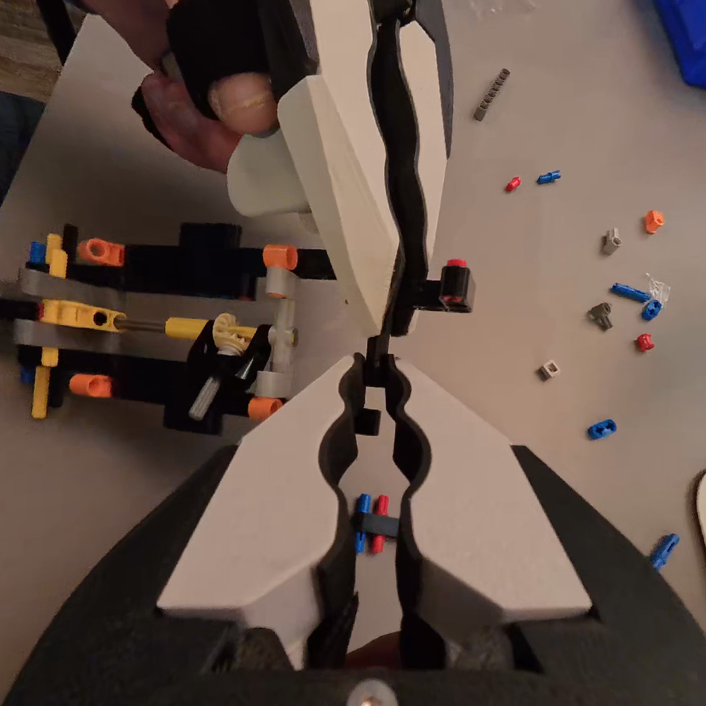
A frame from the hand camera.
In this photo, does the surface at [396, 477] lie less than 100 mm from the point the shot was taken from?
No
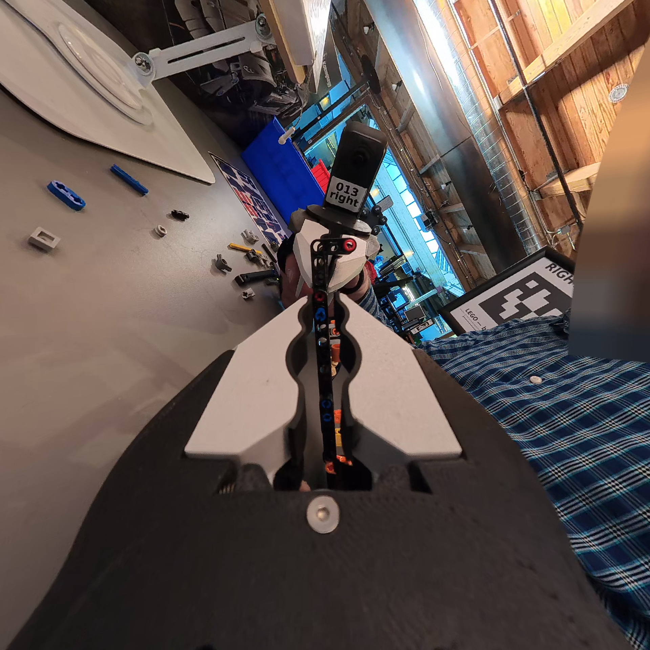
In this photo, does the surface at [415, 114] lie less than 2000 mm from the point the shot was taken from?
No
